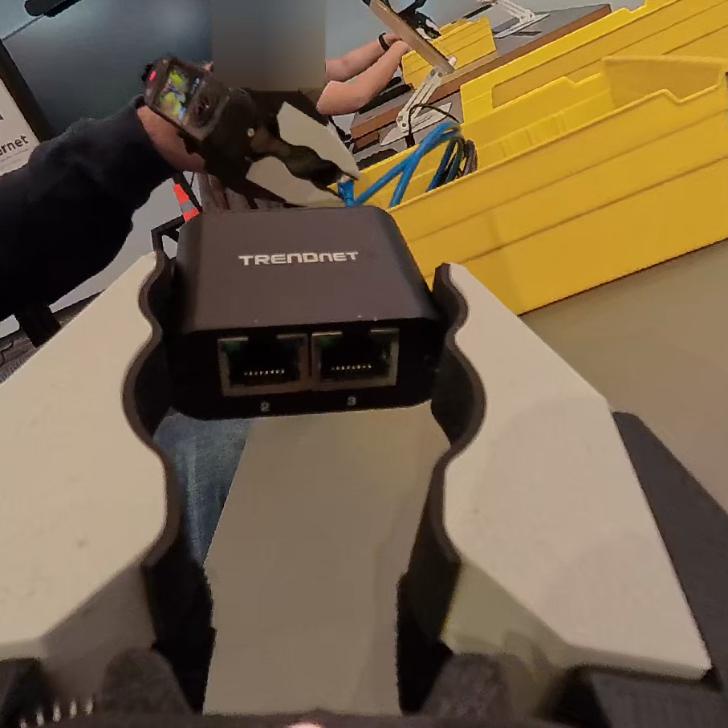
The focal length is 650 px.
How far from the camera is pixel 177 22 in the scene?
3.472 metres

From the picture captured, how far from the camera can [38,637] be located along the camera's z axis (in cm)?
6.1

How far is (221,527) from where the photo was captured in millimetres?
364

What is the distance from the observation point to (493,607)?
2.78 inches

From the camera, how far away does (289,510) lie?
352mm

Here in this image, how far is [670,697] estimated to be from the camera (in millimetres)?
64
